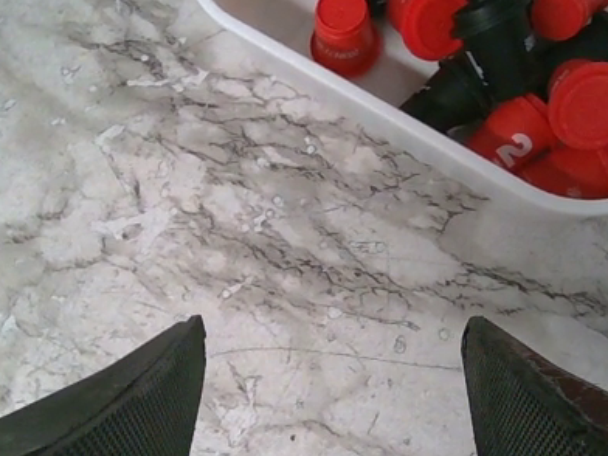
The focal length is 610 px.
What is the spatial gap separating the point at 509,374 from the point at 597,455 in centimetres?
3.6

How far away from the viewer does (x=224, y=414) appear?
0.984 ft

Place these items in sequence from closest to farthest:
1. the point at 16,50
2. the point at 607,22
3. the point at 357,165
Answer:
the point at 607,22 → the point at 357,165 → the point at 16,50

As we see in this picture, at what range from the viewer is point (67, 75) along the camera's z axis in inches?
14.28

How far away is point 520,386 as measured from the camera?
0.10 m

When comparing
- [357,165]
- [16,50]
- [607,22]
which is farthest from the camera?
[16,50]

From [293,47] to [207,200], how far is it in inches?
3.78

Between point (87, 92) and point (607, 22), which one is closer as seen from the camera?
point (607, 22)

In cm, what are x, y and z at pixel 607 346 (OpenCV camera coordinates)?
(14.3, 5.6, 27.5)

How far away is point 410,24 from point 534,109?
6.9 centimetres

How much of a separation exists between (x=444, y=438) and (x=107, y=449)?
8.83 inches

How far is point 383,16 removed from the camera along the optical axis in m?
0.33

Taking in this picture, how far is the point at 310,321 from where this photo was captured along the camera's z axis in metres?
0.30

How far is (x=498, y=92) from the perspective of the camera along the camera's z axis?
27.5 cm

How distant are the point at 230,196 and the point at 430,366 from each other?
0.14 m

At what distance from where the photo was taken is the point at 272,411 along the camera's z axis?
296 mm

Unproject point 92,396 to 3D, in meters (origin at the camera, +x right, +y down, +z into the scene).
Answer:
(-0.033, 0.026, 0.096)

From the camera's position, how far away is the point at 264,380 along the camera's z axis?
0.986 feet

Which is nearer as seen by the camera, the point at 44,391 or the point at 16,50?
the point at 44,391

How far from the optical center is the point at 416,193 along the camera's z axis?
1.016 ft

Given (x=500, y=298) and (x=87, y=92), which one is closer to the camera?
(x=500, y=298)

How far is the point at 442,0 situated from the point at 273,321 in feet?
0.56

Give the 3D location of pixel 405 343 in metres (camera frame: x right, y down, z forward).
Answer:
(0.050, 0.056, 0.293)
